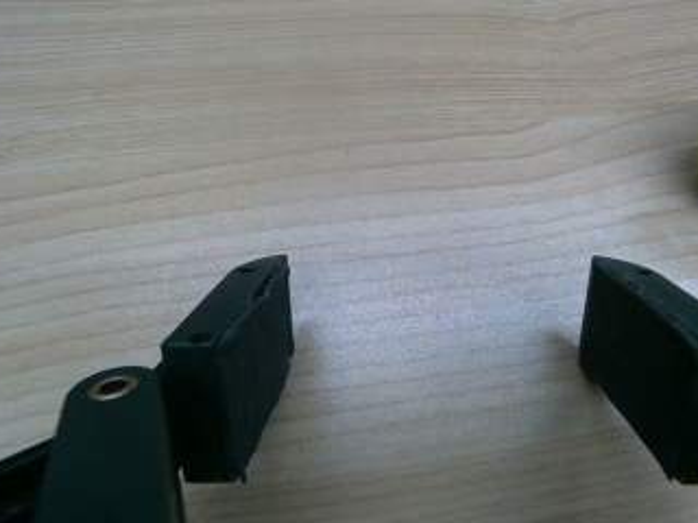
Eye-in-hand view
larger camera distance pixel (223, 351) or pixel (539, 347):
Pixel (539, 347)
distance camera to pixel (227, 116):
148 mm
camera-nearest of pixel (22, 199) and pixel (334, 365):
Pixel (334, 365)
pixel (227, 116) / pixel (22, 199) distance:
60 mm
